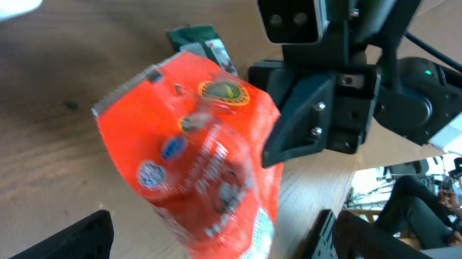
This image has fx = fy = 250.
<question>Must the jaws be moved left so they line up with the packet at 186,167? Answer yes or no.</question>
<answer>Yes.</answer>
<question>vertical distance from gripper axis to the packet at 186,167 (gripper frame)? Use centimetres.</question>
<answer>0.9 centimeters up.</answer>
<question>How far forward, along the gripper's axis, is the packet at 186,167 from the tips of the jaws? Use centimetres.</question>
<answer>2.6 centimeters.</answer>
